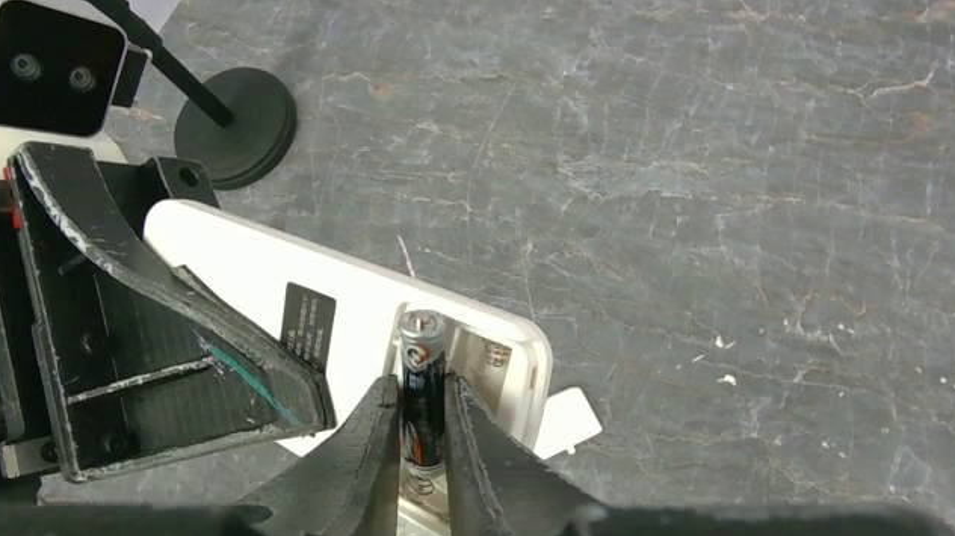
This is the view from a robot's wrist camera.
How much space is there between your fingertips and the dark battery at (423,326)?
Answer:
17 mm
